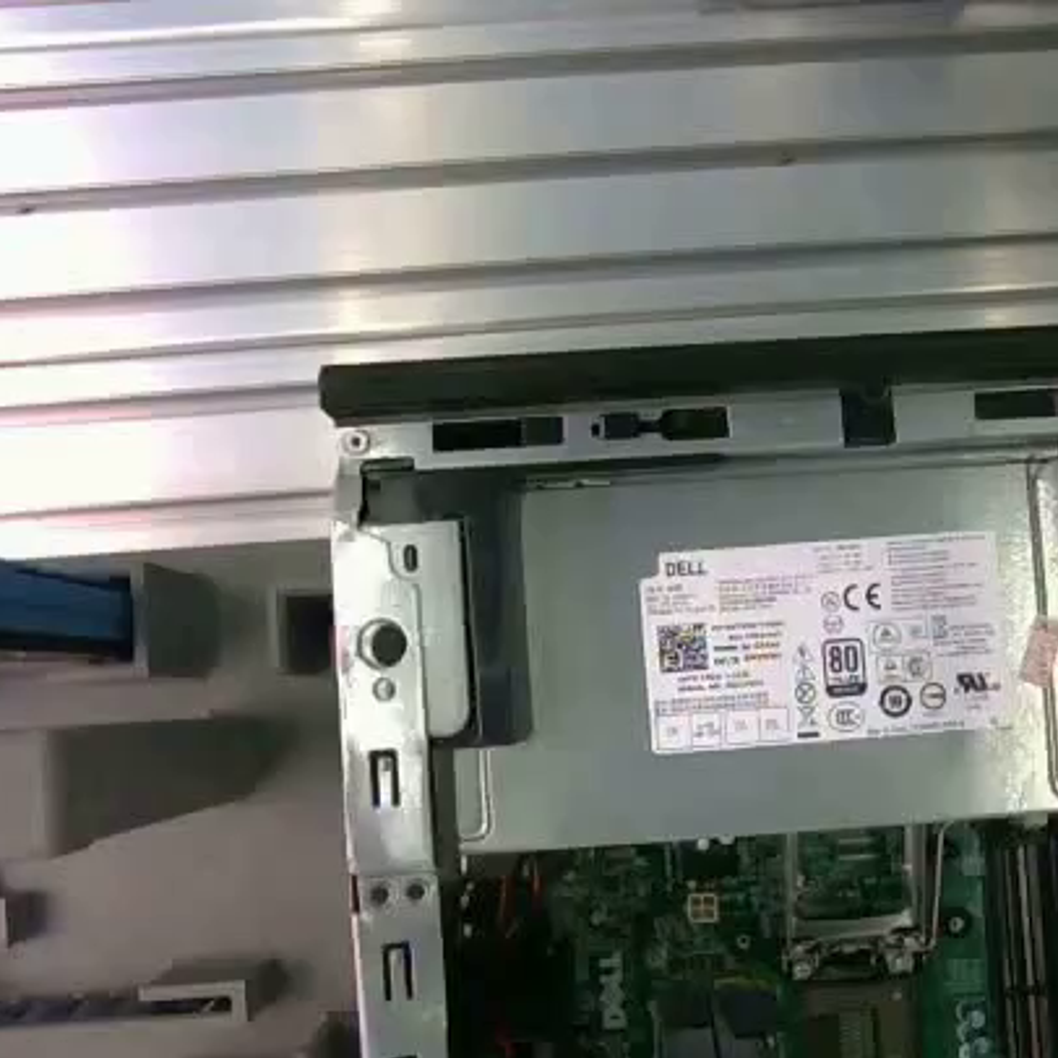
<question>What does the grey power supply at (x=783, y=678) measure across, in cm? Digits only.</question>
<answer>10.8</answer>
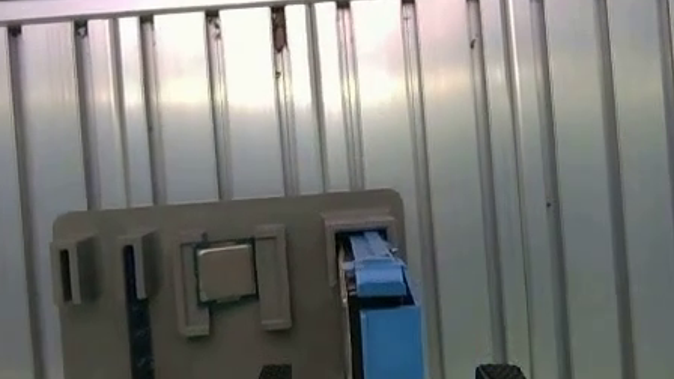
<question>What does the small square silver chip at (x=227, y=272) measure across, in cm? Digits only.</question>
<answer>3.1</answer>
